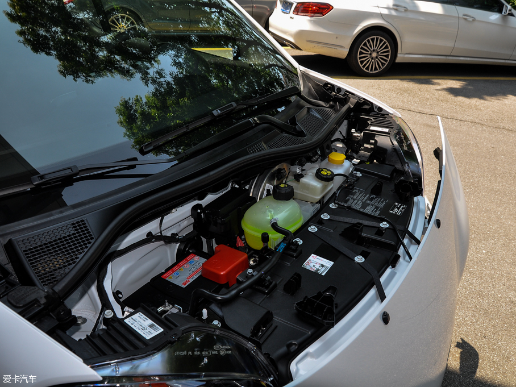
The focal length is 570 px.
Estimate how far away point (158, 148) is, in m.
1.398
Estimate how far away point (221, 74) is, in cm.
166.7
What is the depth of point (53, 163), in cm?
128.6
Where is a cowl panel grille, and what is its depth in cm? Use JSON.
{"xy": [56, 250], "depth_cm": 119.5}
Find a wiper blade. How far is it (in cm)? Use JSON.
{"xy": [217, 115], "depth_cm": 151.1}
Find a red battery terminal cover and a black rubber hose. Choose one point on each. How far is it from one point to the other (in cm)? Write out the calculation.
Red battery terminal cover: at (225, 265), depth ≈ 139.9 cm
Black rubber hose: at (245, 284), depth ≈ 132.3 cm
Gap in the image plane ≈ 6.3 cm
Depth gap = 139.9 − 132.3 = 7.6 cm
Distance = √(gap in the image plane² + depth gap²) = √(6.3² + 7.6²) = 9.9 cm
